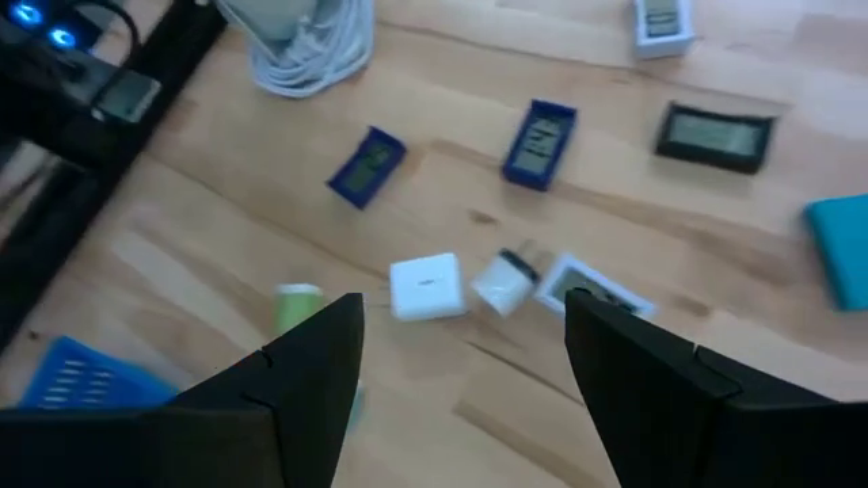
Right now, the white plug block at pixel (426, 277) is 0.18 m from the gripper tips.
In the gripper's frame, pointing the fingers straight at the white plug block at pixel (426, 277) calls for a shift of 0.01 m to the left and 0.07 m down.
